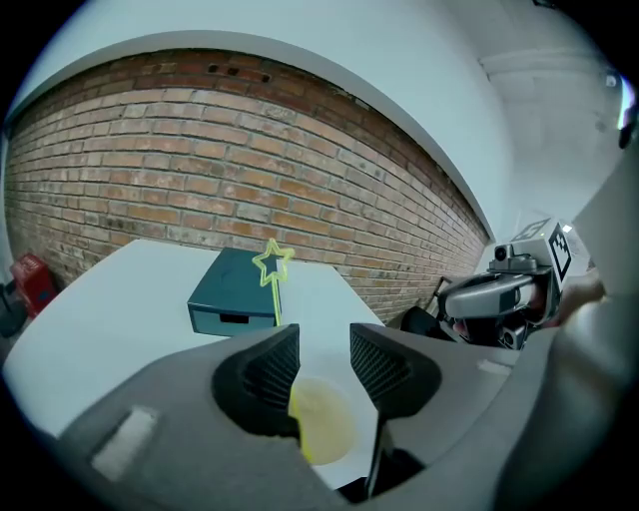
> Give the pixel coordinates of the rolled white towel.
Rolled white towel not found.
